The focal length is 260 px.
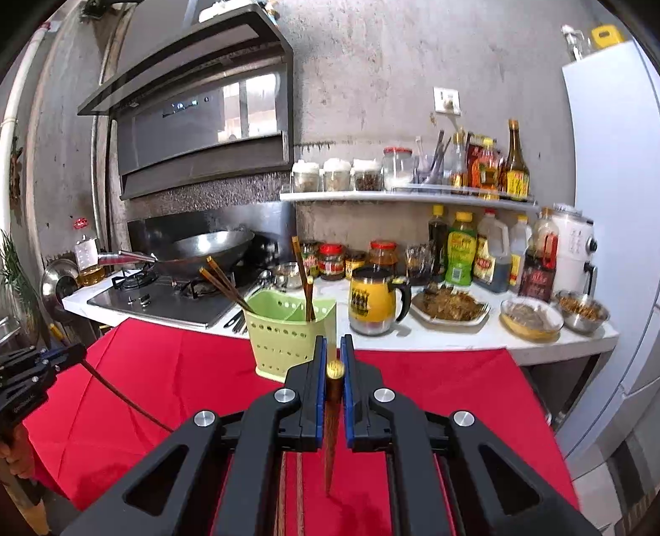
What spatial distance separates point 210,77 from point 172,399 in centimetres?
98.4

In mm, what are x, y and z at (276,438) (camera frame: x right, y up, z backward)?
(-15, -48, -60)

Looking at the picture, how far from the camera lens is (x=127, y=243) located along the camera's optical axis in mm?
1057

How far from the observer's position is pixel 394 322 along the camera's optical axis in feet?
1.914

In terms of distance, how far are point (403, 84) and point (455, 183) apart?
1.225ft

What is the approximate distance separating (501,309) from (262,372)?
558 mm

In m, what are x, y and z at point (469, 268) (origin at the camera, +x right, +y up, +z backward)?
(0.450, 0.004, -0.752)

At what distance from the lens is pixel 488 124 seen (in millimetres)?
651

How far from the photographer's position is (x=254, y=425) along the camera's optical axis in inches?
2.42

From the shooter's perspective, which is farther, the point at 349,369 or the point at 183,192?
the point at 183,192

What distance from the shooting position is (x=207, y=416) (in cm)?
6.3

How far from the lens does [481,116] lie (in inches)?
25.45

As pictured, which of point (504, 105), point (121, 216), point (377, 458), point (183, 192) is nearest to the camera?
point (377, 458)

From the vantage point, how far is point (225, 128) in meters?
0.755

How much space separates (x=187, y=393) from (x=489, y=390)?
515mm

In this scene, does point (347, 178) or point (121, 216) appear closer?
point (347, 178)

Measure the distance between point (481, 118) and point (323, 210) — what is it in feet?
2.121

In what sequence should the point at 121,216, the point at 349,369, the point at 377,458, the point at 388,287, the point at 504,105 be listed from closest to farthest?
the point at 349,369 → the point at 377,458 → the point at 388,287 → the point at 504,105 → the point at 121,216

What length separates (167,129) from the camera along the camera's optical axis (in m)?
0.773

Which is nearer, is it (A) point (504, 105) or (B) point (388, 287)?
(B) point (388, 287)

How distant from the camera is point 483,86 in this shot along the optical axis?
0.605m

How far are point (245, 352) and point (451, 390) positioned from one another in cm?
39.1

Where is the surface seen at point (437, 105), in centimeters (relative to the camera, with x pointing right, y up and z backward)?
(34.4, 53.1, -66.8)
